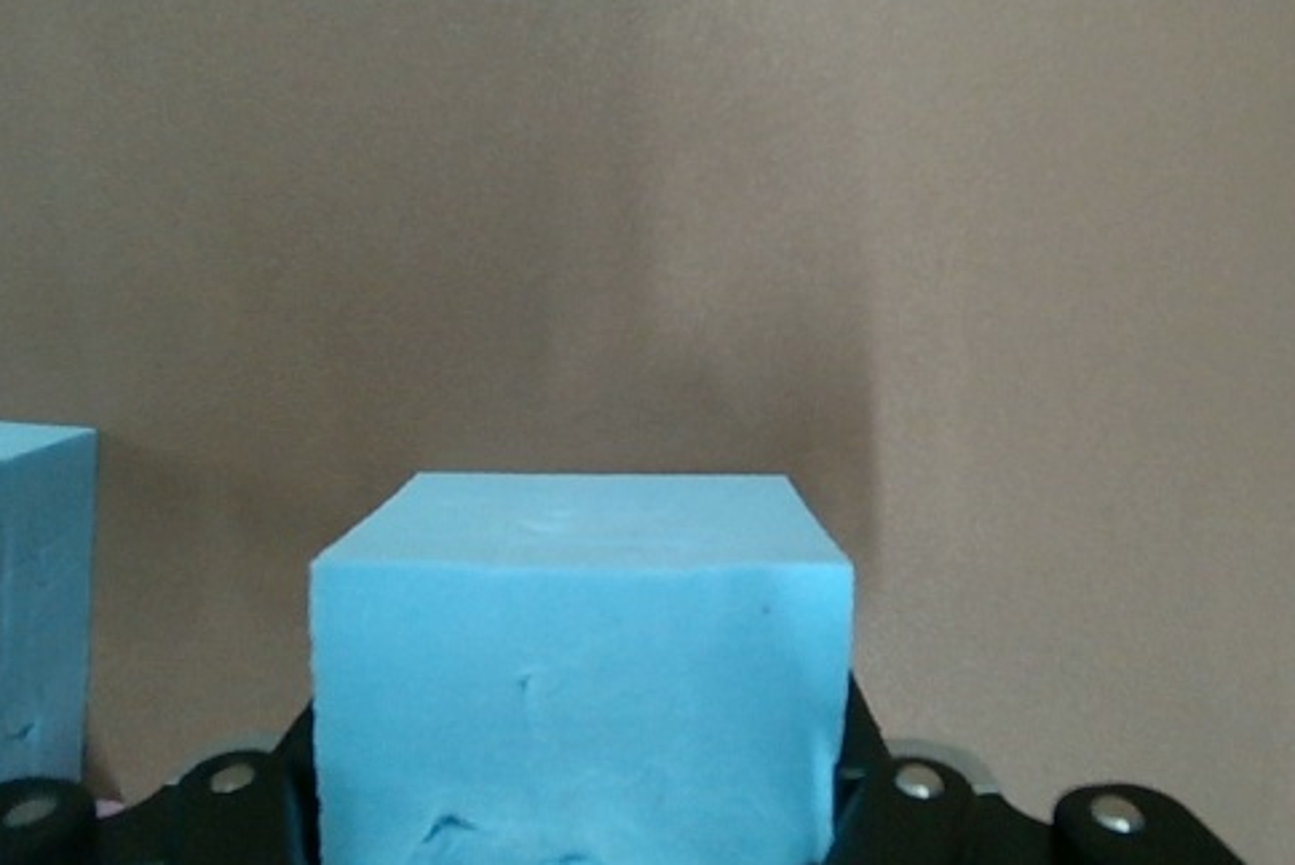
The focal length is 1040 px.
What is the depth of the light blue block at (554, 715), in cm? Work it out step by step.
True span ≈ 5.5 cm
Edge pixels: (317, 715), (841, 715)
Span in pixels = 841 - 317 = 524 px
Depth = focal length * true span / span in pixels = 1040 * 5.5 / 524 = 10.9 cm
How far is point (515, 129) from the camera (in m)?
0.17
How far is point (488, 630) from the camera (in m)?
0.11
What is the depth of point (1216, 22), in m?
0.18
